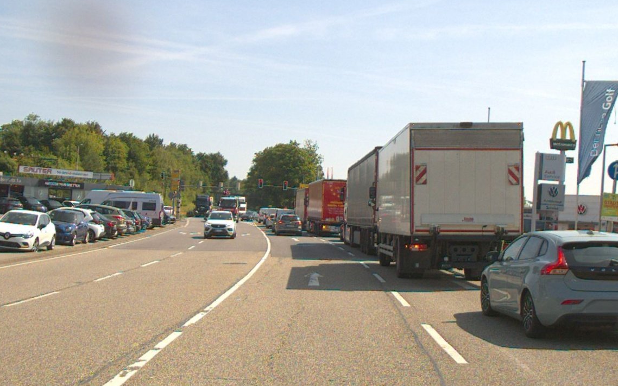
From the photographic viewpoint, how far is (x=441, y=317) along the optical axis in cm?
1405

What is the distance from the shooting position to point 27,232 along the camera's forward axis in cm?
3076

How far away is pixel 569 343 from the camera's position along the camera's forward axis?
11332mm

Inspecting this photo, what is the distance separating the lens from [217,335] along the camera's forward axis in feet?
37.0

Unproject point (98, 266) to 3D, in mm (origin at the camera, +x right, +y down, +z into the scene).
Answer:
(-6296, 2104, 25779)

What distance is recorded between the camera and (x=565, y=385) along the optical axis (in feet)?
27.5

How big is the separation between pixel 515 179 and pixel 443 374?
40.7 feet

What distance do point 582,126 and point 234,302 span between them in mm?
24369

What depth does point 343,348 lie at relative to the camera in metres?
10.5

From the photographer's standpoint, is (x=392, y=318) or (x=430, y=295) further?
(x=430, y=295)

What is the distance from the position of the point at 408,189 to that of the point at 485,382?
40.7 ft

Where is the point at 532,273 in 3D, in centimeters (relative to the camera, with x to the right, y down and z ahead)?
(303, 105, 1215)

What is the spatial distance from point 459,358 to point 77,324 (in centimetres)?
548

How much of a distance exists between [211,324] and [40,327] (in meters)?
2.38

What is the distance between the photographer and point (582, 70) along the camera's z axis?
36.3m

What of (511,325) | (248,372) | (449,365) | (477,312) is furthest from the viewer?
(477,312)

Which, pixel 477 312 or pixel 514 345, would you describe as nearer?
pixel 514 345

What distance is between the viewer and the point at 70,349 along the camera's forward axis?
387 inches

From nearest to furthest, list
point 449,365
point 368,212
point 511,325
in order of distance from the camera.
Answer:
point 449,365
point 511,325
point 368,212

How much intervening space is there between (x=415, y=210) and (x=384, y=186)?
659 centimetres

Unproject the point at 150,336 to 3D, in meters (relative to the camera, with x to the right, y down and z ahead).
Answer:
(-2.03, 1.75, 11.06)

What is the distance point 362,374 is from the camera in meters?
8.73

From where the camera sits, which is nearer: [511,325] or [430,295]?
[511,325]
